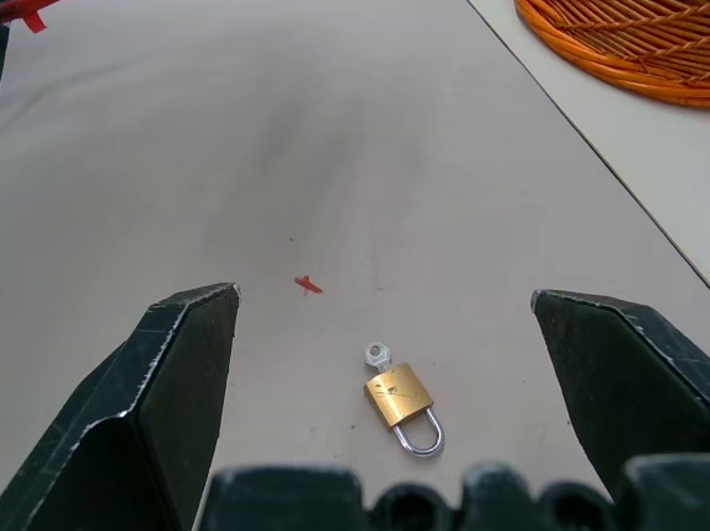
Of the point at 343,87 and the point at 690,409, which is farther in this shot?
the point at 343,87

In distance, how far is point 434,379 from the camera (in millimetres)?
221

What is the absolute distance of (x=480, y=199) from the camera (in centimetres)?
30.0

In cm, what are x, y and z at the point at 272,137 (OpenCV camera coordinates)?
(-5.4, -8.4, 32.1)

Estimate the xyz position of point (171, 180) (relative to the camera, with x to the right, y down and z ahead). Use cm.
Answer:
(-11.0, -5.1, 29.1)

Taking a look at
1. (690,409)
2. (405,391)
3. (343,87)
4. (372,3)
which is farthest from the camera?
(372,3)

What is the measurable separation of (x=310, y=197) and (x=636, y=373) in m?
0.24

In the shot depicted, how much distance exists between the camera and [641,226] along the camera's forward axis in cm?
29.8

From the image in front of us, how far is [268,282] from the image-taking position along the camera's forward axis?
251 millimetres

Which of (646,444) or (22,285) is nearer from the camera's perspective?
(646,444)

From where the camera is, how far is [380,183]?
301mm

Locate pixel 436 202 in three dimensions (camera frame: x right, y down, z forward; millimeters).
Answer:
(49, -38, 295)

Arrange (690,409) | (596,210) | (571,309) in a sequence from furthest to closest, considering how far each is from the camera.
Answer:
(596,210), (571,309), (690,409)

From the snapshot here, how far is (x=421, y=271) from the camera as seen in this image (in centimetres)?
26.2

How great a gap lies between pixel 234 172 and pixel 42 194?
109 mm

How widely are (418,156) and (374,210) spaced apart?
0.06 metres

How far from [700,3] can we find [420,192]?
0.884ft

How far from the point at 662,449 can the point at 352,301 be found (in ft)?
0.61

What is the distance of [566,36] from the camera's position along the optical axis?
1.304 feet

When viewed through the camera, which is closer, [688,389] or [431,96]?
[688,389]

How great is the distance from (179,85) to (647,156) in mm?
334

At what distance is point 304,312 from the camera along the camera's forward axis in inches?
9.46

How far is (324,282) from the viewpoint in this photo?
0.25 metres
